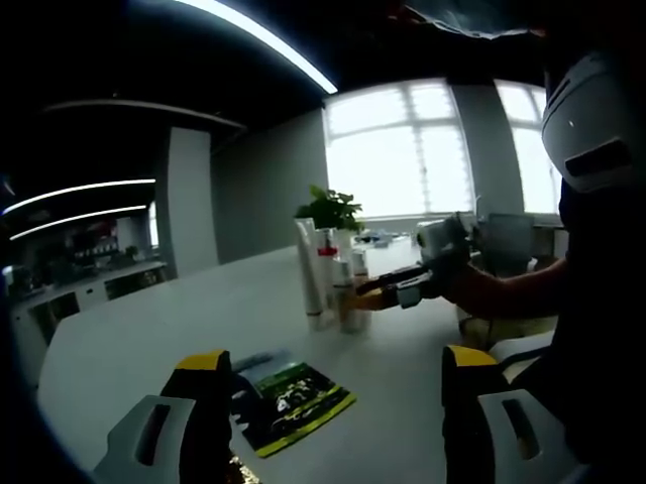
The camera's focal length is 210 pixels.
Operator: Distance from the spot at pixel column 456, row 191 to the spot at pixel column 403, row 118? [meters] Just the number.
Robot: 1.029
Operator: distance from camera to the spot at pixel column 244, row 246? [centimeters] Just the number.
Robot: 303.7
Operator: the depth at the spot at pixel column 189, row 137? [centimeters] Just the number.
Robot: 211.4
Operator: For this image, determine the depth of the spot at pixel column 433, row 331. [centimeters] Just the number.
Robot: 28.7
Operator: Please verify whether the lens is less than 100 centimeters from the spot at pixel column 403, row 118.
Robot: no
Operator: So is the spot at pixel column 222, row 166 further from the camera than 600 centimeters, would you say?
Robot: no
